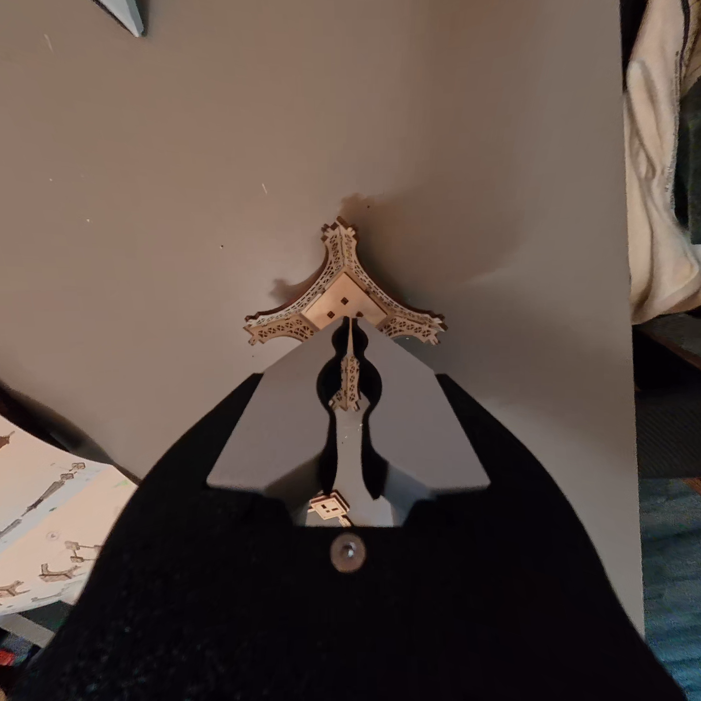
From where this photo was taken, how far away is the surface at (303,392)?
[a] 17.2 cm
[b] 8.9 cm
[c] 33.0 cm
b
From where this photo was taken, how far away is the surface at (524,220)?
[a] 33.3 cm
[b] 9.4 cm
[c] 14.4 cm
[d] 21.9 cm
c
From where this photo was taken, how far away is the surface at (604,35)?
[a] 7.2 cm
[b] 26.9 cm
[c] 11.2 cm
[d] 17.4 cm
c
